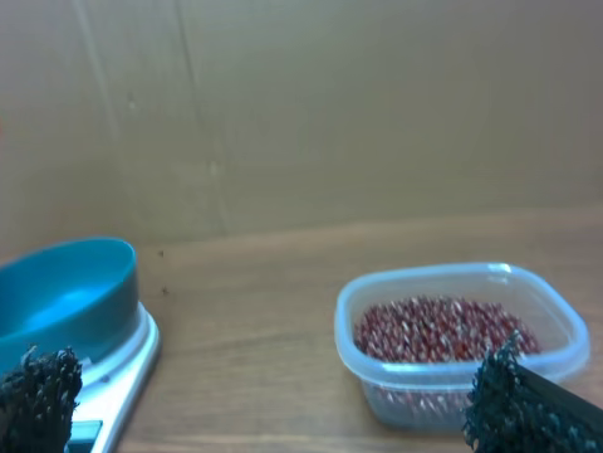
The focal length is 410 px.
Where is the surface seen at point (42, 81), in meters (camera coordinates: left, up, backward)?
(0.377, 0.211, -0.566)

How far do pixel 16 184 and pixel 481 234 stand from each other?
708 mm

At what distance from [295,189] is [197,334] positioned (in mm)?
276

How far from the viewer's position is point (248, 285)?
1.653 feet

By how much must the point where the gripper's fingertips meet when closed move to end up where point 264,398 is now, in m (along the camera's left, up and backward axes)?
(0.026, -0.108, -0.243)

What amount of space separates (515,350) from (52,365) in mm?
301

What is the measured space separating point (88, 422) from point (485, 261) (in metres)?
0.43

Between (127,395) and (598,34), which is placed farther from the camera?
(598,34)

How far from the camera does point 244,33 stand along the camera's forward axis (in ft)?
1.75

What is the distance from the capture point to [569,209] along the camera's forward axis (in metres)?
0.58

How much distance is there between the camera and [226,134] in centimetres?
58.8

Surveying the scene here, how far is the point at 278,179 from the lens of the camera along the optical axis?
0.61 meters

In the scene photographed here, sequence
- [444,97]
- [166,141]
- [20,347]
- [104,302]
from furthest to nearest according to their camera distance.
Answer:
[166,141] → [444,97] → [104,302] → [20,347]

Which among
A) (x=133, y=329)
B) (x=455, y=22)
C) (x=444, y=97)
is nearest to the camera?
(x=133, y=329)

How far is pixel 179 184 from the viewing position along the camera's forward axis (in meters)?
0.62

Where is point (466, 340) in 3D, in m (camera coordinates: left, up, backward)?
(-0.121, -0.084, -0.307)

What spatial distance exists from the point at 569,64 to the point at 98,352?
0.64 meters

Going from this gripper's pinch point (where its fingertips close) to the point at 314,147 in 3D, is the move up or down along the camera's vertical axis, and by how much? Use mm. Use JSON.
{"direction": "up", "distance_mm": 148}

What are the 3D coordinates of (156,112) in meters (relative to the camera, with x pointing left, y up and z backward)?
(0.211, 0.165, -0.579)

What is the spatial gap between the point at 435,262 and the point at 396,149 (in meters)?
0.18

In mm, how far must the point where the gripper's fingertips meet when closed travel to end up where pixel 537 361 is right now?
213

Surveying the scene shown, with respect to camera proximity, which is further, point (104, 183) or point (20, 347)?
point (104, 183)

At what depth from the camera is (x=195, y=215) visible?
0.64 m

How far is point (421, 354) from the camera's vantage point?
30.0 centimetres

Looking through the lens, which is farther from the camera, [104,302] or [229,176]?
[229,176]

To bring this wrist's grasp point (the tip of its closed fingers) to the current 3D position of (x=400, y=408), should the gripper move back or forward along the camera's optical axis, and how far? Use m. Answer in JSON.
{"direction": "forward", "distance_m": 0.183}

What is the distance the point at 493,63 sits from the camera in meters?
0.54
